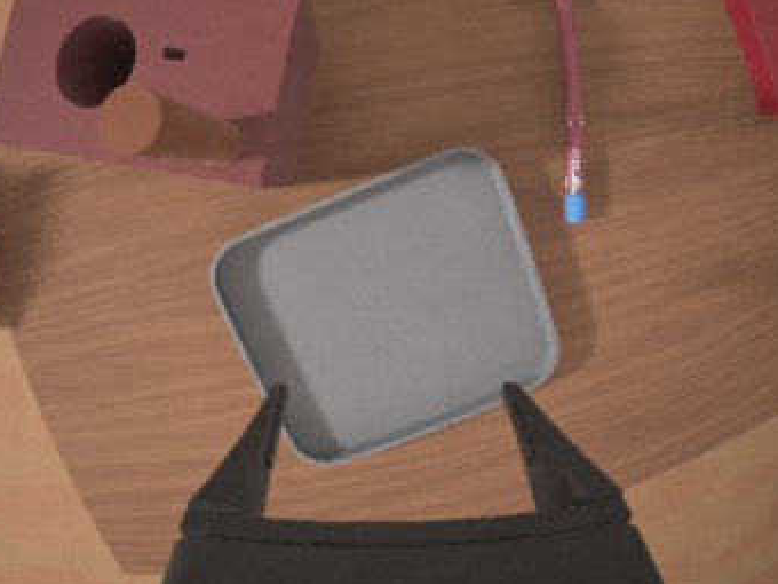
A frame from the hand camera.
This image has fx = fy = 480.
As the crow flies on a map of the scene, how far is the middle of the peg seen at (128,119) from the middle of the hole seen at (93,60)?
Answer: 5.7 cm.
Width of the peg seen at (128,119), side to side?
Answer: 1.4 cm.
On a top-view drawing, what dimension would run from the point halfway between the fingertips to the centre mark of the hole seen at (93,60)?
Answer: 14.6 cm.
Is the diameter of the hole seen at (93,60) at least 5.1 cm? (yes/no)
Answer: No.
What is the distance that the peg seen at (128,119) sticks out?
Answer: 6.4 cm.
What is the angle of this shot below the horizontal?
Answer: 76°.
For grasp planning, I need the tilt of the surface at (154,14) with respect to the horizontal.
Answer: 0°.
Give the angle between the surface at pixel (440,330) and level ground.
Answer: 0°.
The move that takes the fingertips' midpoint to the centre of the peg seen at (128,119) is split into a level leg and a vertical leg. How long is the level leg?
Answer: 9.1 cm.
